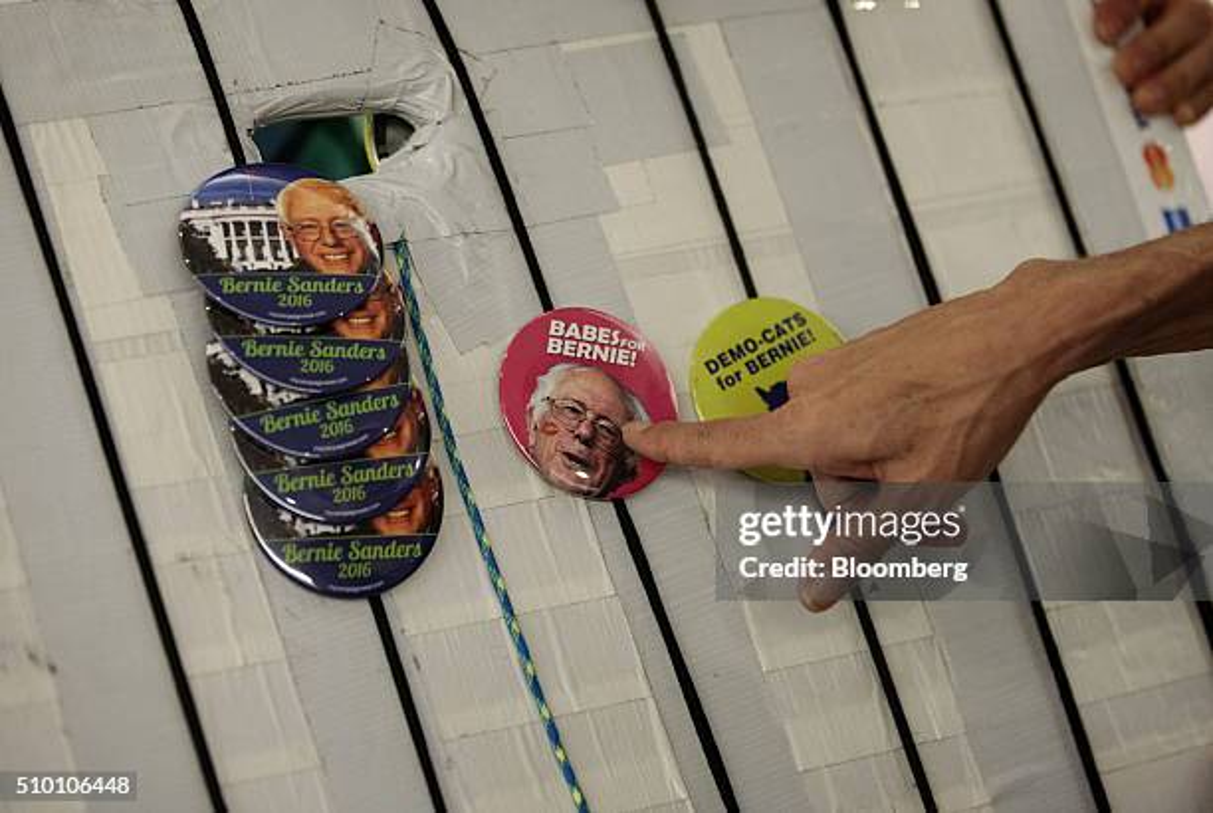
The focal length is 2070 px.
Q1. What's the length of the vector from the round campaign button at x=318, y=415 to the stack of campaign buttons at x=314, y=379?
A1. 1.3 centimeters

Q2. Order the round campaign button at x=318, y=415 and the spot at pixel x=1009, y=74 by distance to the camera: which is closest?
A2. the round campaign button at x=318, y=415

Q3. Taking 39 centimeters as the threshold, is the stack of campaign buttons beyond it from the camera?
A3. yes

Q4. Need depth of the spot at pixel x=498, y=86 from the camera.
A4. 83.7 centimeters

